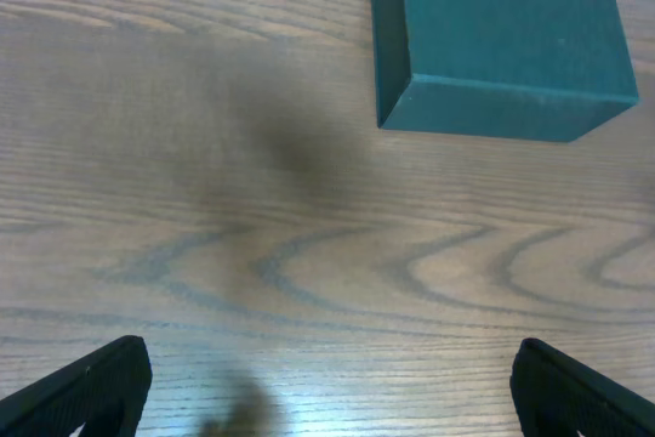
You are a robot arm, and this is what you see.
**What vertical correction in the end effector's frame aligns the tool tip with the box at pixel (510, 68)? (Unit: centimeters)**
Up by 4.4 centimeters.

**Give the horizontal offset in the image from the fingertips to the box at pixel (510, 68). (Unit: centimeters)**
Right by 14.1 centimeters.

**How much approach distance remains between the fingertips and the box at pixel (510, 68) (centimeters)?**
25.3 centimeters.

